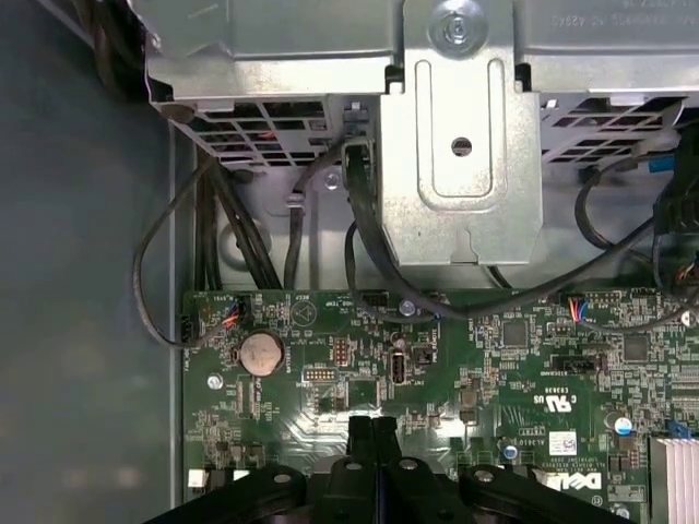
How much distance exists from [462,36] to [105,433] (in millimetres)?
178

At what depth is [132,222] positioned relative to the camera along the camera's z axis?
0.566 ft

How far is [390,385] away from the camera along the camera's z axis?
210mm

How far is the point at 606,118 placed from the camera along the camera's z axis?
0.155 m

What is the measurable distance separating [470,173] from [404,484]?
8.7 cm

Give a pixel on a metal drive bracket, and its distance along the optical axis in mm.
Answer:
(459,164), 130 mm

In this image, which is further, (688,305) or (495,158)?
(688,305)

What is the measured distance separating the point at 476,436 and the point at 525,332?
0.055m

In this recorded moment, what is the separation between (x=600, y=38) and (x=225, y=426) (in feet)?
0.712

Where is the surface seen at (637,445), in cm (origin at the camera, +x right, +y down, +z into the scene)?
(14.0, 8.6, 20.6)

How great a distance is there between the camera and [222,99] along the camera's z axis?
0.136 m

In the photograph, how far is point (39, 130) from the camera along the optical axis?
0.398 feet

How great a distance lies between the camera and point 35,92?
0.120 m

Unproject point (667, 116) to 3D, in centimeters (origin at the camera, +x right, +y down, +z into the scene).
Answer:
(10.9, -5.1, 14.5)

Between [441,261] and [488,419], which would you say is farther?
[488,419]

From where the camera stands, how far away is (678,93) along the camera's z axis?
13.5 centimetres

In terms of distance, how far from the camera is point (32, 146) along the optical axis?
11.8cm

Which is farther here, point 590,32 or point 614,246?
point 614,246
